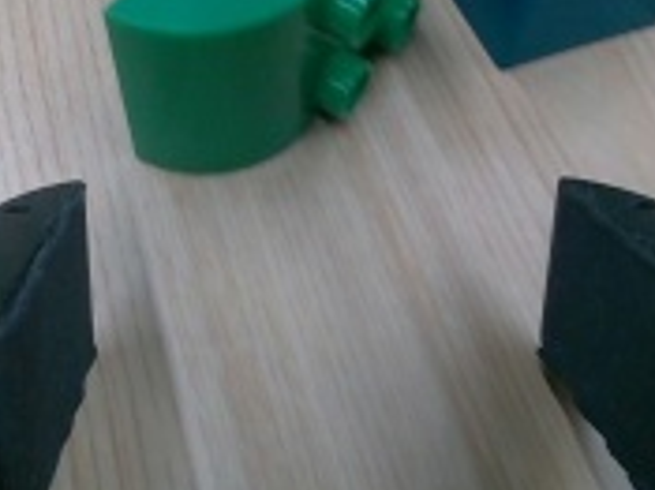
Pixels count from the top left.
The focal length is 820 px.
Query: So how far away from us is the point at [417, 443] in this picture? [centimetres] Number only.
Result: 10.5
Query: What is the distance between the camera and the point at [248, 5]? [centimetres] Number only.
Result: 9.6
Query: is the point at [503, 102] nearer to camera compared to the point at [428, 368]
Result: no
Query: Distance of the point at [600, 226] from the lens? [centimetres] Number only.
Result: 8.3
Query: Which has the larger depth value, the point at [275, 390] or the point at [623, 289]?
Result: point at [275, 390]
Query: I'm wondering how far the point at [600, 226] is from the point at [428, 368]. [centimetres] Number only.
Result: 3.5
